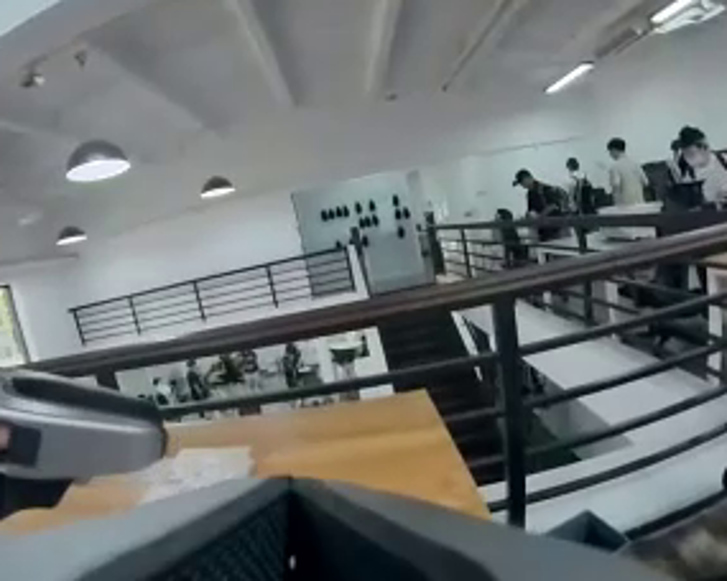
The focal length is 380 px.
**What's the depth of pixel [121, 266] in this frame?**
roughly 6.32 m

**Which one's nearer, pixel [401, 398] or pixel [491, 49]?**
pixel [401, 398]

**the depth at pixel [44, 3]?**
roughly 0.80 m

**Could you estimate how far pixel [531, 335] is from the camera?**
roughly 3.20 m

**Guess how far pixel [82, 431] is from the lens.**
roughly 0.15 m

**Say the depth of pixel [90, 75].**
roughly 3.13 m

